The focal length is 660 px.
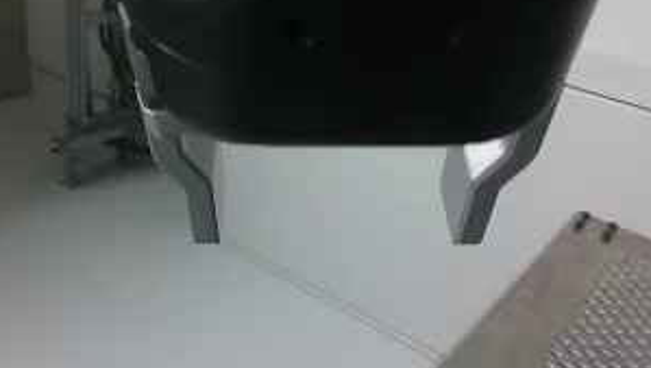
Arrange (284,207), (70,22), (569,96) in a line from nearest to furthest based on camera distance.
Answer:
(569,96), (284,207), (70,22)

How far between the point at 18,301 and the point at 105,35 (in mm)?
821

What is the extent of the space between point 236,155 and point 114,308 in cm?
47.7

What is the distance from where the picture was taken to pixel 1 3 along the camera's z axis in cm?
228.8

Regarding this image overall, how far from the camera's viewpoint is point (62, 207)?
183.7cm

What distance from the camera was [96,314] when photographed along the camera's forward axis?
1.461m

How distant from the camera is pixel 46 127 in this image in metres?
2.298

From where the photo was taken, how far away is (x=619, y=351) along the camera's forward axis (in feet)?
1.780

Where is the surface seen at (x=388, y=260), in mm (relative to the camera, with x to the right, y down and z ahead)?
(142, 173, 1502)

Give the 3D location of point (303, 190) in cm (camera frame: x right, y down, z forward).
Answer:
(-5.2, 1.6, 158.1)

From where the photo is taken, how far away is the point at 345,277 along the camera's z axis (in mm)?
1586

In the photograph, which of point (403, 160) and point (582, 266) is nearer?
point (582, 266)

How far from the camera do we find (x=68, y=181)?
6.399 ft

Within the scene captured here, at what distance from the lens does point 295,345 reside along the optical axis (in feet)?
4.850

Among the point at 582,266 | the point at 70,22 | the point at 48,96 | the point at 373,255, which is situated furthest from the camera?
the point at 48,96

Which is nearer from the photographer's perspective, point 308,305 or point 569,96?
point 569,96

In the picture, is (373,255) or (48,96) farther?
(48,96)

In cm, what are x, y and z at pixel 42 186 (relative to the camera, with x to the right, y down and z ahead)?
(-84.1, 0.6, 192.7)

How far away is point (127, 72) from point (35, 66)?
693 millimetres

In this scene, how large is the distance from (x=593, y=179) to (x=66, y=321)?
3.644 feet

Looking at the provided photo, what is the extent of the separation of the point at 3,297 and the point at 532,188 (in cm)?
116.3

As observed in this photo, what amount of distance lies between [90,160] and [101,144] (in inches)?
2.74

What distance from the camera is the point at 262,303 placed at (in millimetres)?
1595
